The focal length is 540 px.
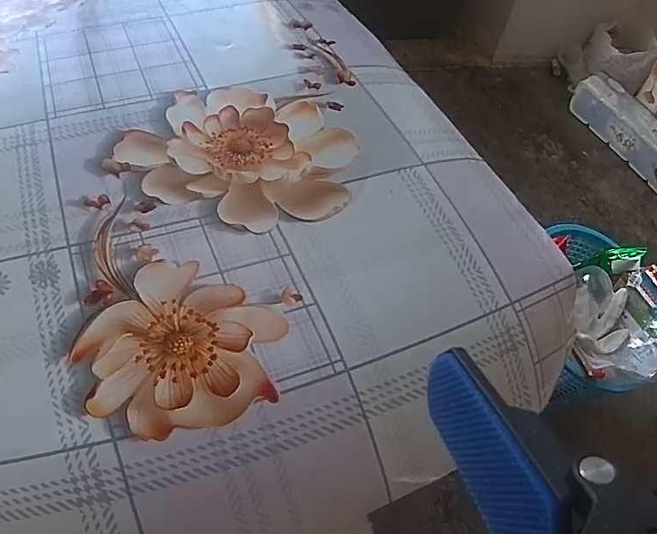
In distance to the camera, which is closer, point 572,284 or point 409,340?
point 409,340

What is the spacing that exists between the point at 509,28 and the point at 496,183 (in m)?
1.17

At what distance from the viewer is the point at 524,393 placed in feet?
0.84

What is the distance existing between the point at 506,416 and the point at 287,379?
141 millimetres

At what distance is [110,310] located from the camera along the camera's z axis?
0.713 ft

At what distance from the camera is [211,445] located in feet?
0.65

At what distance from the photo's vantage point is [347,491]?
209 millimetres

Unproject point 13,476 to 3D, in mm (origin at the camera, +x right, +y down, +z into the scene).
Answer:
(-114, 84, 167)

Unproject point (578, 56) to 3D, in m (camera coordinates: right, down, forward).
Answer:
(0.782, -0.585, 1.395)

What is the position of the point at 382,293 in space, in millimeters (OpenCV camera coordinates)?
(26, 13, 254)

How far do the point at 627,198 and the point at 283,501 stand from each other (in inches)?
49.69

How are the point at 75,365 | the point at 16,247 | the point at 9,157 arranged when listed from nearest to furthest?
the point at 75,365, the point at 16,247, the point at 9,157

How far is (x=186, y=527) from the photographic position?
182mm

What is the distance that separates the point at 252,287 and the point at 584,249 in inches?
25.98

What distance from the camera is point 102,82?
29.9cm

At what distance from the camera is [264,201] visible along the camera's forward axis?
27.1cm

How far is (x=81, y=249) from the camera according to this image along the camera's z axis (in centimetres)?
23.0

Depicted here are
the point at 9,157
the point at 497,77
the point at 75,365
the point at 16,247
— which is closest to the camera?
the point at 75,365

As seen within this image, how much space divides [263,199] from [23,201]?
4.89 inches

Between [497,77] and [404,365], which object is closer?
[404,365]

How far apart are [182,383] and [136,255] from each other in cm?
6.7

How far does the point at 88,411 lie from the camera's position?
190 millimetres

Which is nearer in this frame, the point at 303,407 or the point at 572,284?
the point at 303,407
